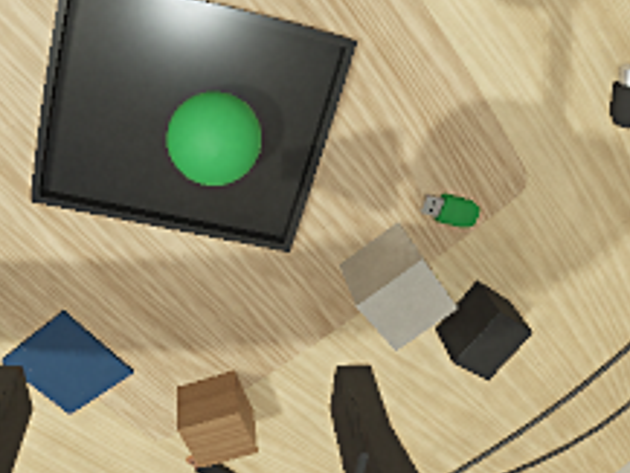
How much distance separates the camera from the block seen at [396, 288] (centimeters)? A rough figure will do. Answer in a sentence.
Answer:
The block seen at [396, 288] has a depth from the camera of 33 centimeters.
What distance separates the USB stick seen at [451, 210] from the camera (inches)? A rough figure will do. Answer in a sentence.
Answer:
The camera sees the USB stick seen at [451, 210] at a depth of 14 inches.
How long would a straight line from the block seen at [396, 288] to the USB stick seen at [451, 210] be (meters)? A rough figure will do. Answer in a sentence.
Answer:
The direct distance between the block seen at [396, 288] and the USB stick seen at [451, 210] works out to 0.06 meters.
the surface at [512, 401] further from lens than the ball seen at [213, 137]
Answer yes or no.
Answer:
yes
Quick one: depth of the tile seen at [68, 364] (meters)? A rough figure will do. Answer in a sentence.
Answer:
The camera is separated from the tile seen at [68, 364] by 0.37 meters.
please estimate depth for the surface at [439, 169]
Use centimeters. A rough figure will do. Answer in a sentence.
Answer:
From where the picture was taken, the surface at [439, 169] is about 35 centimeters away.
